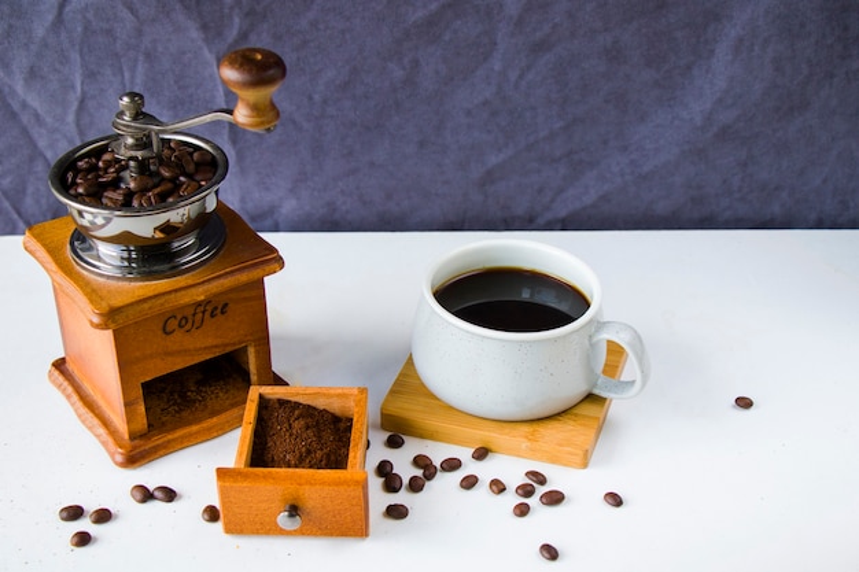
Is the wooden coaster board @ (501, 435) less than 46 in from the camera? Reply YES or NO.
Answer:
YES.
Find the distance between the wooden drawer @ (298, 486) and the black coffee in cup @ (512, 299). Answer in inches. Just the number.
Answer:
6.6
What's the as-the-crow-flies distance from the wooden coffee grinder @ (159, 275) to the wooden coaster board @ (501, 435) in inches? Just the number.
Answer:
7.4
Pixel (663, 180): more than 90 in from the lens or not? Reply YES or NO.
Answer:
NO.
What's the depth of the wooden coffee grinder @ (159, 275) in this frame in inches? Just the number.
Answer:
33.9
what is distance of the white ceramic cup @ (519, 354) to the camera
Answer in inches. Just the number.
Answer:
34.5
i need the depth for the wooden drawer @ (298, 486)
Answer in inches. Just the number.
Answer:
32.8
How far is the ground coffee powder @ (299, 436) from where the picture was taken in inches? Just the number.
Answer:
33.9
